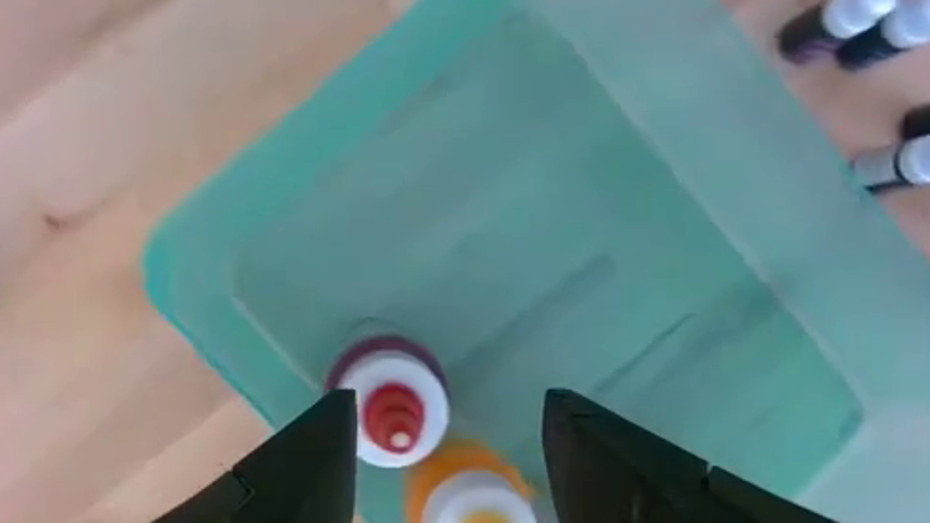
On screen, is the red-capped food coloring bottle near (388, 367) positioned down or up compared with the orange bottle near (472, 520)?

up

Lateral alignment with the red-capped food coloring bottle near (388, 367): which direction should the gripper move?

left

